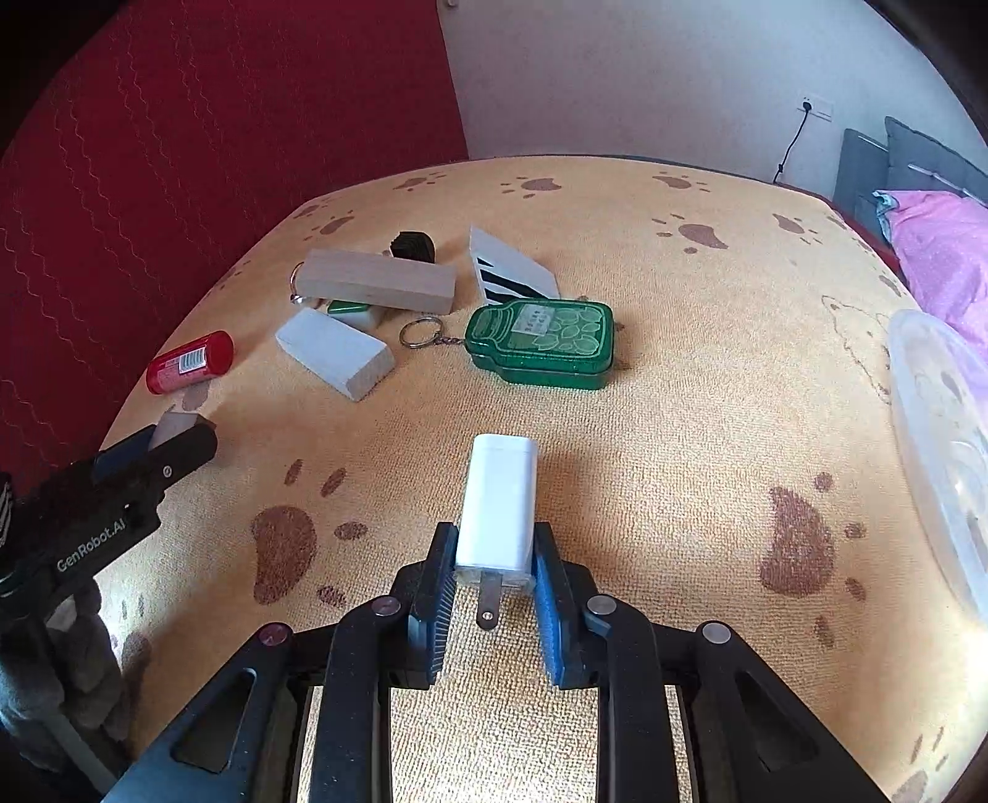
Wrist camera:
breadth of the white charger at (499, 501): 2.1 cm.
